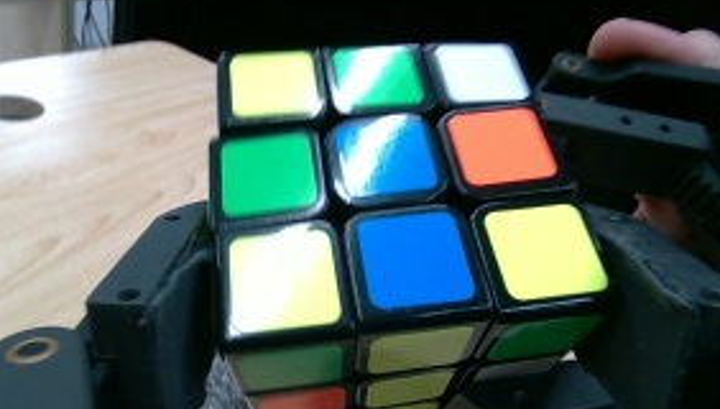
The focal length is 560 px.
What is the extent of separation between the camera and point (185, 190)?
1.321 ft

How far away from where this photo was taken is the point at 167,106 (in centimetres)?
51.4

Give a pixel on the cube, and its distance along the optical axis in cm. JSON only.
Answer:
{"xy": [394, 218], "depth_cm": 8.1}

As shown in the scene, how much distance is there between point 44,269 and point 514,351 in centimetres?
28.9

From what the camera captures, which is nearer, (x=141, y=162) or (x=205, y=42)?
(x=141, y=162)

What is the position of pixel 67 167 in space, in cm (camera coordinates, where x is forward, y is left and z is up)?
(38.7, 20.9, 2.7)

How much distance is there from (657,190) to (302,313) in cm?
11.6

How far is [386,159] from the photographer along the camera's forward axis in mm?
88

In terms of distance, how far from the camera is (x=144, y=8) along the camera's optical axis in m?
1.410

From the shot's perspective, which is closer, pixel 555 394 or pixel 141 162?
pixel 555 394

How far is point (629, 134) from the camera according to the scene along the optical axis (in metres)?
0.141

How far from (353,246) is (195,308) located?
0.025 m

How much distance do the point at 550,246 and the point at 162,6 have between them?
154.0 cm

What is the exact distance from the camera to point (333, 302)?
74mm

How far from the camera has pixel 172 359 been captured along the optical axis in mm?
72

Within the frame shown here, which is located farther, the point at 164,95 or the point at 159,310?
the point at 164,95

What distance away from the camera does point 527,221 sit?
3.28 inches

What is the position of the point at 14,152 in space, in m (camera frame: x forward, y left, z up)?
(0.385, 0.247, 0.038)
